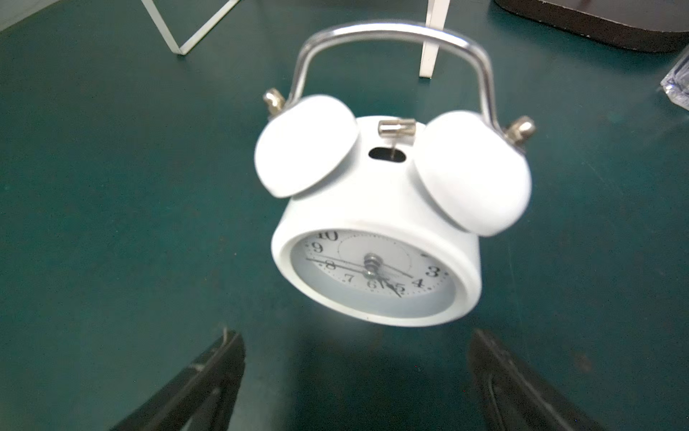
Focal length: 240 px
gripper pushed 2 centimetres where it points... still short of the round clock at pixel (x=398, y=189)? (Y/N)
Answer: N
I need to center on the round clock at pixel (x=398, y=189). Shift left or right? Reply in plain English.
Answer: Aligning the TCP with the round clock at pixel (x=398, y=189) requires a shift to the right.
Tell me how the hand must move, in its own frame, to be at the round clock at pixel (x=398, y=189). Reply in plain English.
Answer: In the end effector's own frame, reaching the round clock at pixel (x=398, y=189) takes a move of 1.3 centimetres to the right, 6.0 centimetres up and 0.7 centimetres forward.
